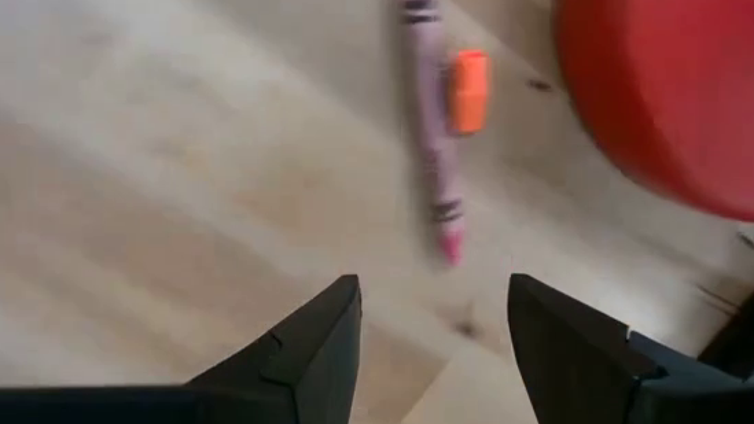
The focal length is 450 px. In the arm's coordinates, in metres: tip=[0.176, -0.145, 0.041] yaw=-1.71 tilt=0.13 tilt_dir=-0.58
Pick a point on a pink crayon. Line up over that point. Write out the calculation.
Pink crayon: at (422, 18)
Going straight down, the gripper lands at: (420, 236)
Offset right in the picture ~ -0.002 m
Offset up in the picture ~ 0.070 m
Picture right, in the arm's axes = (cos(yaw), sin(yaw)) = (cos(-1.71), sin(-1.71)) = (-0.139, -0.990)
Picture up, in the arm's axes = (-sin(yaw), cos(yaw)) = (0.990, -0.139)
Move = offset right * picture right + offset up * picture up = -0.002 * (-0.139, -0.990) + 0.070 * (0.990, -0.139) = (0.070, -0.008) m
Goal = tip + move = (0.176, -0.145) + (0.070, -0.008) = (0.246, -0.153) m
Distance to move = sqrt(0.070**2 + (-0.008)**2) = 0.070 m
Lined up already (within 0.02 m)? 0.070 >= 0.02, so no
